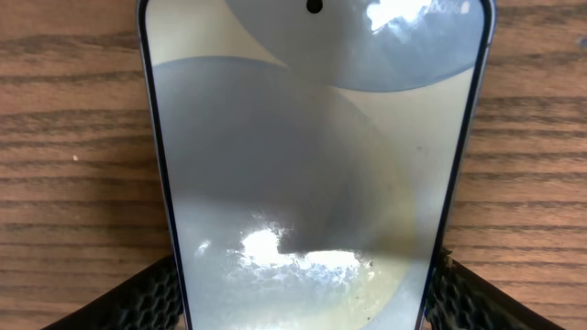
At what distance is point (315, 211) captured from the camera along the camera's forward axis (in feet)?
0.253

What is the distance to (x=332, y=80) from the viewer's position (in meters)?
0.065

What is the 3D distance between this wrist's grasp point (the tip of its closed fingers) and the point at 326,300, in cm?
1.4

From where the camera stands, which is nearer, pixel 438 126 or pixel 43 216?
pixel 438 126

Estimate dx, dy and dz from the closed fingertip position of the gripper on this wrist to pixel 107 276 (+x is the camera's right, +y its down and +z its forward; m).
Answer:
(-0.061, 0.003, 0.002)

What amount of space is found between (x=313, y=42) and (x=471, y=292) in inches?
2.74

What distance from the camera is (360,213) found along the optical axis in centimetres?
7.7

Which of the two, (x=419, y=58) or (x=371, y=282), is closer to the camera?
(x=419, y=58)

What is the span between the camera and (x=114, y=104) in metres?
0.077

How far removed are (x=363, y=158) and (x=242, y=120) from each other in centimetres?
3.0

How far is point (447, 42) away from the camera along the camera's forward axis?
0.061 meters

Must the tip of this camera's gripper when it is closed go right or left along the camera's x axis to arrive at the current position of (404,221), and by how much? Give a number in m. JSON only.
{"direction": "right", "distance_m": 0.030}

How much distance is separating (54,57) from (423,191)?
9.7 centimetres

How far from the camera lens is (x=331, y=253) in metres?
0.083

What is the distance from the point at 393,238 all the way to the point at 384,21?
0.176 ft

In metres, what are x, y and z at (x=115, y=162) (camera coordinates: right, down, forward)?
(-0.050, -0.001, 0.083)

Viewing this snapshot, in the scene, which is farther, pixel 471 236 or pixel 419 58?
pixel 471 236

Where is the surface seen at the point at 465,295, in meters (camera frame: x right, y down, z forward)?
(0.042, 0.032, 0.072)

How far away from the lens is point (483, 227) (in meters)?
0.090

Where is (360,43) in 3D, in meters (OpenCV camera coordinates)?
(0.014, -0.025, 0.062)

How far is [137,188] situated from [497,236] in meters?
0.109

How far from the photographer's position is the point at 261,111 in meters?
0.068

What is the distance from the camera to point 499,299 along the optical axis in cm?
6.9

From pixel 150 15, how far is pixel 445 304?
0.329ft
